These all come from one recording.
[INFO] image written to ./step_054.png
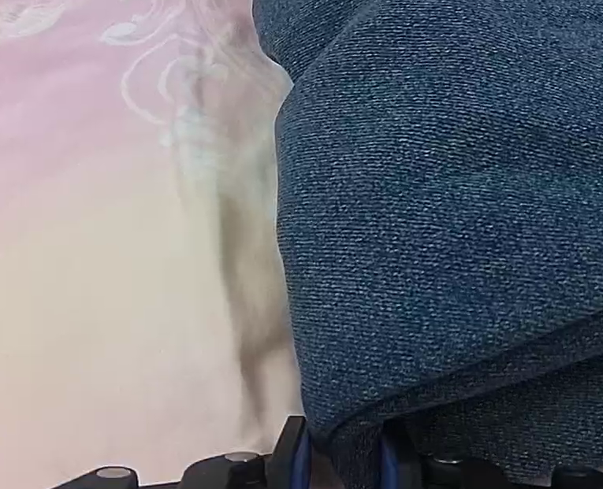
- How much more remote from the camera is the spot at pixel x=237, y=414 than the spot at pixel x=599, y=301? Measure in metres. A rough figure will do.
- 0.07 meters
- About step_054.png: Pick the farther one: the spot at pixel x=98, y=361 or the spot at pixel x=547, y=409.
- The spot at pixel x=98, y=361
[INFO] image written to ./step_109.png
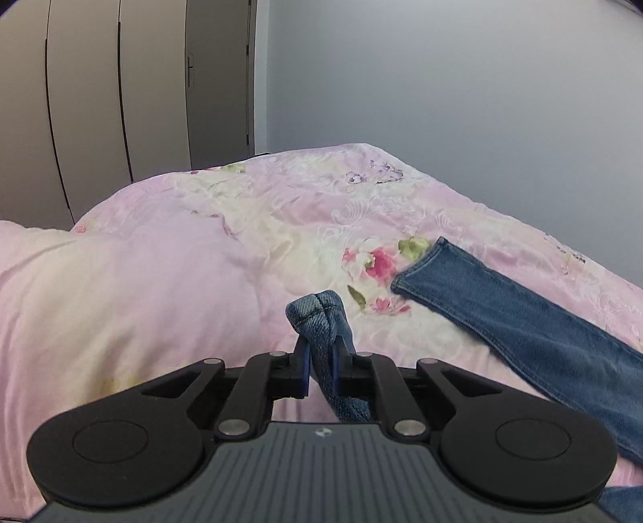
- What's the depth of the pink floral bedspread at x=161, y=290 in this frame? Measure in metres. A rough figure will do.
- 0.23 meters
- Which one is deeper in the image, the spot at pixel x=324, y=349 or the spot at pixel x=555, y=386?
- The spot at pixel x=555, y=386
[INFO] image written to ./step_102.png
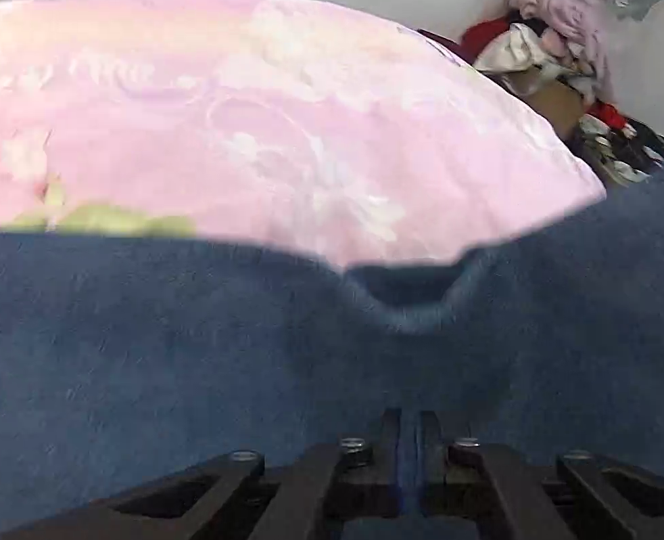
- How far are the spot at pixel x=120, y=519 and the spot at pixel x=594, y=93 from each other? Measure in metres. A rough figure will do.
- 1.82 meters
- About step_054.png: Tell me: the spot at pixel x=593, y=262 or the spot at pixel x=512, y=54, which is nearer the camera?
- The spot at pixel x=593, y=262
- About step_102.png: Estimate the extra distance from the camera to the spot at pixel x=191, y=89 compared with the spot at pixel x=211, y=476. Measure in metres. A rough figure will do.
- 0.24 meters
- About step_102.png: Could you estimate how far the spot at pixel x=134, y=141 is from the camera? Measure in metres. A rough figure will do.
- 0.27 meters
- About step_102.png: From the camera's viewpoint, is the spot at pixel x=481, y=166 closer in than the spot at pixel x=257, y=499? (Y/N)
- N
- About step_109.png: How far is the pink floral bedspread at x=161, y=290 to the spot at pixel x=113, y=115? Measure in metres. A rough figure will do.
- 1.61 meters
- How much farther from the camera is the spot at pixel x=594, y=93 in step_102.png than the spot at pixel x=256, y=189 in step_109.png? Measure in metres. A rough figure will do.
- 0.86 meters
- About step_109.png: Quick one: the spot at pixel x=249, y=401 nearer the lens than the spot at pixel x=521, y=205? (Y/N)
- Y
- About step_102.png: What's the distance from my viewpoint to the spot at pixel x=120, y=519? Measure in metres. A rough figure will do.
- 0.07 meters
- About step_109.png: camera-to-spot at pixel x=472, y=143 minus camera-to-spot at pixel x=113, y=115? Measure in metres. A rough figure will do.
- 0.41 meters
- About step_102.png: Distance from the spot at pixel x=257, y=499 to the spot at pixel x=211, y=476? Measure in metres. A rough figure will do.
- 0.01 meters
